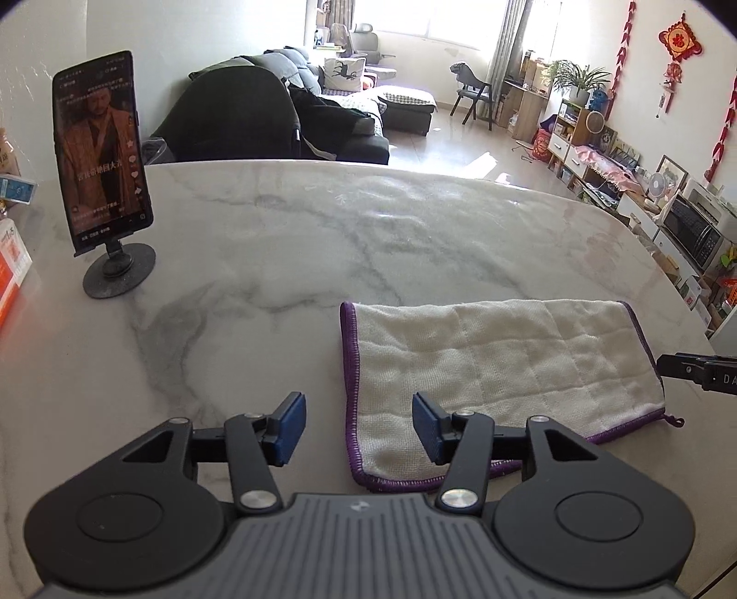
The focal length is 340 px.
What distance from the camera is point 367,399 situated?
0.667 feet

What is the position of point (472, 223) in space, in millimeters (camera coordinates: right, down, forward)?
(134, -111, 381)

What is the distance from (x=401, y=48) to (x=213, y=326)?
16.259 feet

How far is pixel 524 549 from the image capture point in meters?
0.04

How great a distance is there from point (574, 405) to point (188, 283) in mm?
327

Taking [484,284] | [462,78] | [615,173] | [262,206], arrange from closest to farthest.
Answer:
[484,284] < [262,206] < [615,173] < [462,78]

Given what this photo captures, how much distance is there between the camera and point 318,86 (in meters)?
2.31

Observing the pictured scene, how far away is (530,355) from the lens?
24.1 cm

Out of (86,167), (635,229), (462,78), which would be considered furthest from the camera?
(462,78)

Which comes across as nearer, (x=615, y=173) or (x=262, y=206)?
(x=262, y=206)

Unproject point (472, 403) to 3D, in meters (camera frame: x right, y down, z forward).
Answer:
(0.074, 0.056, 0.210)

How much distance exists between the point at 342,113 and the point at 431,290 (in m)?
1.07

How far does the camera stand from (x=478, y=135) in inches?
132.39

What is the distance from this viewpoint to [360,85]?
2.57 metres

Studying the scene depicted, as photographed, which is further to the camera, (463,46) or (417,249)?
(463,46)

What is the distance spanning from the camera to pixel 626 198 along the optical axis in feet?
5.98

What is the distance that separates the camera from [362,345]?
231 mm

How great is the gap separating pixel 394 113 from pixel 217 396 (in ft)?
10.61

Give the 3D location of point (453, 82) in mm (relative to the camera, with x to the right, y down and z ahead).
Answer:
(1290, -3220, 3763)

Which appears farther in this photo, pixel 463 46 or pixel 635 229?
pixel 463 46

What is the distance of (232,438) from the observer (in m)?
0.09

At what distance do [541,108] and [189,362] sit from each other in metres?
4.60

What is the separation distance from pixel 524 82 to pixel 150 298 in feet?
17.29
